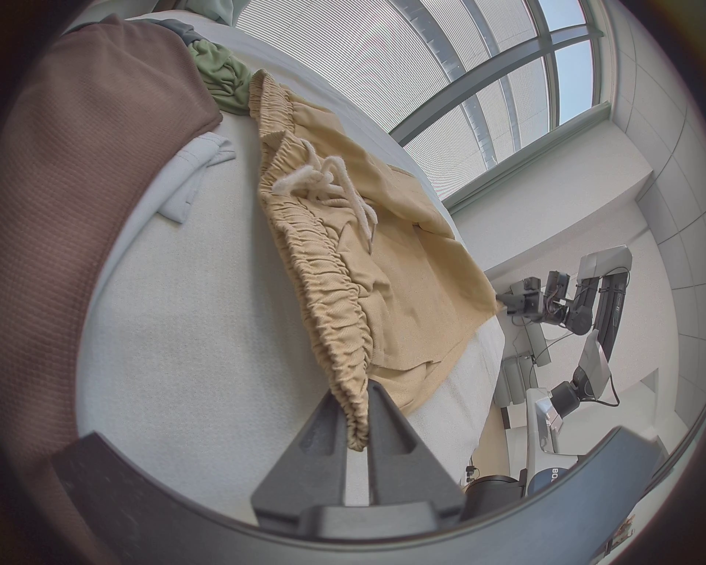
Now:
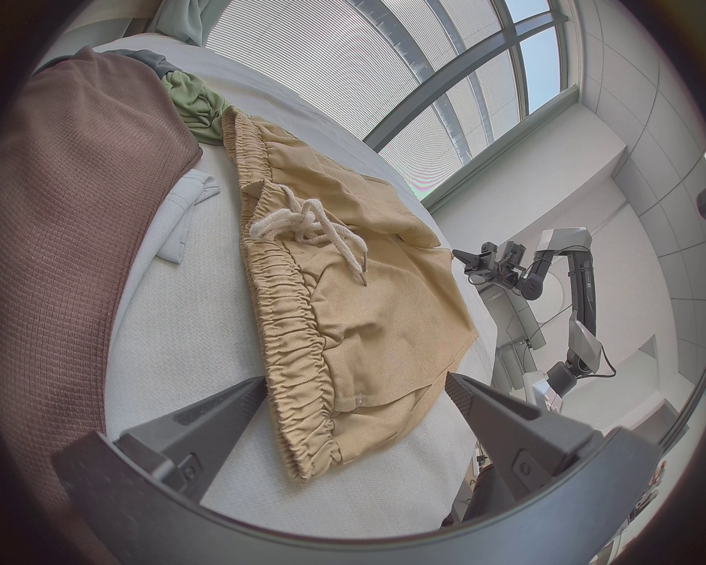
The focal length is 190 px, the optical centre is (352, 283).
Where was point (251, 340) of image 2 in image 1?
[250, 315]
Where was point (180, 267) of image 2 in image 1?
[182, 228]
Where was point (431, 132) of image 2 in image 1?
[458, 133]
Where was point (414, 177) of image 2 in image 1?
[436, 177]
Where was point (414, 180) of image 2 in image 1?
[435, 180]
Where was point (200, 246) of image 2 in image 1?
[208, 208]
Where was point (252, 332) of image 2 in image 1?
[252, 306]
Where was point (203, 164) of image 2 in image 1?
[221, 129]
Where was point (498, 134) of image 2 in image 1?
[525, 142]
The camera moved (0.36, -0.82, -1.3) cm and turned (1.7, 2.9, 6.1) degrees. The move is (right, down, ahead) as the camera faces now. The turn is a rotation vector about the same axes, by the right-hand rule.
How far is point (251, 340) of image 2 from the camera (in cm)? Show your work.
Same point in image 1: (250, 315)
Lens distortion: too large to triangulate
Depth ≈ 9.8 cm
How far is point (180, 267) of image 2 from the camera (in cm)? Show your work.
Same point in image 1: (182, 228)
Lens distortion: too large to triangulate
Depth ≈ 8.6 cm
